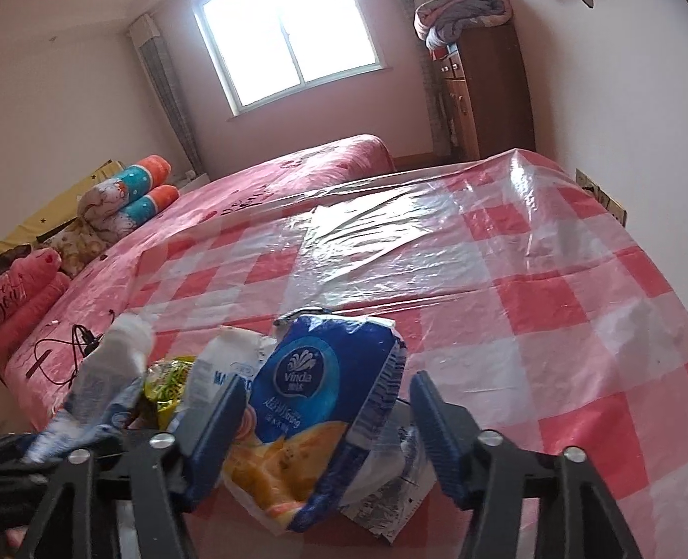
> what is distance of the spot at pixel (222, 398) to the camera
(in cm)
8.8 cm
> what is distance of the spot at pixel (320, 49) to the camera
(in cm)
209.2 cm
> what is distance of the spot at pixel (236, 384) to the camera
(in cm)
9.7 cm
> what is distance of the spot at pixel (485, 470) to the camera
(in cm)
6.2 cm
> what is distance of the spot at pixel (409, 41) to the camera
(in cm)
182.6 cm
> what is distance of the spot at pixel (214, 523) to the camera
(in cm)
11.6 cm
